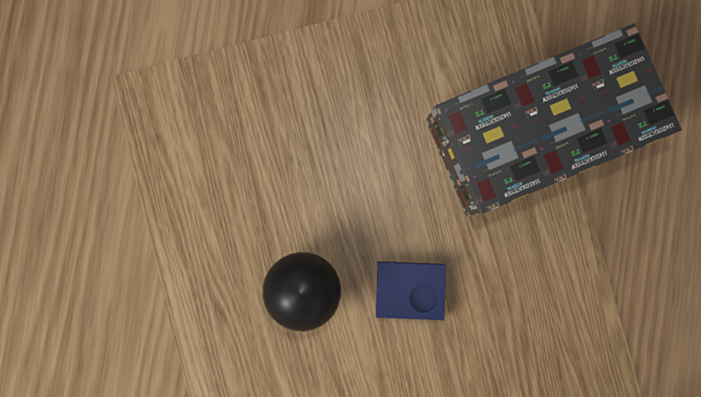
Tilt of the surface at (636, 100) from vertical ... 90°
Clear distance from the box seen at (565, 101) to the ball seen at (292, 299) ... 13.9 cm
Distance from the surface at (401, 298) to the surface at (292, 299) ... 11.5 cm
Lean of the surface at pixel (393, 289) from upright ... 90°
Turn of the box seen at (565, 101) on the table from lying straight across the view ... 23°
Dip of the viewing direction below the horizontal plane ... 87°
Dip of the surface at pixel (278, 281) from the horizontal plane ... 39°
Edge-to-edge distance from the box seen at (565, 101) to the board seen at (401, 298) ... 5.2 cm
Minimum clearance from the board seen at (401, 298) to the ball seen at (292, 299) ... 3.7 cm
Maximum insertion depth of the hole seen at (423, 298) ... 0.4 cm
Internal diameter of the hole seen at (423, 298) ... 2.7 cm
